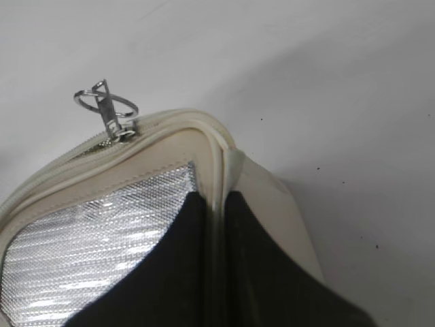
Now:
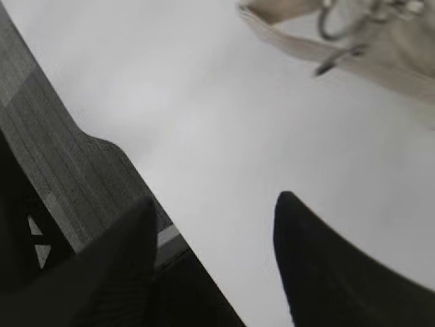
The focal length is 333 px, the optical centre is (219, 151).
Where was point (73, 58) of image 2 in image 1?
[1, 181]
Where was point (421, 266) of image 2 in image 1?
out of view
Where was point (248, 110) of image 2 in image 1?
out of view
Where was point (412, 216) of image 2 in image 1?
out of view
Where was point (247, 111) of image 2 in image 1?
out of view
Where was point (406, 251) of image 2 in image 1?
out of view
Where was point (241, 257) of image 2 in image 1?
out of view
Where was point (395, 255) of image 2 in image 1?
out of view
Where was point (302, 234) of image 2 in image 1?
on the gripper
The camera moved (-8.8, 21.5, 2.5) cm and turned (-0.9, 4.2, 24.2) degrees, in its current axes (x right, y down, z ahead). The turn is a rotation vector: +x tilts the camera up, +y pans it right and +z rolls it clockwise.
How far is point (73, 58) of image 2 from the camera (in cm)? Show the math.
In image 1: (1, 181)
Lens distortion: small
With the camera's turn undone = (1, 181) rotated by (0.9, -4.2, -24.2) degrees = (-2, 273)
Disparity in y = 273 - 58 = 215 px
Pixels from centre = 273 - 151 = 122 px
Depth = (focal length × move down - pixels from centre × move ahead) / disparity = (333 × 21.5 - 122 × 2.5) / 215 = (7159.5 - 305) / 215 = 6854.5 / 215 = 31.9 cm
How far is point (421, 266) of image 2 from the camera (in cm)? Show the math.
In image 1: out of view, so can't triangulate
Depth ≈ 18.3 cm
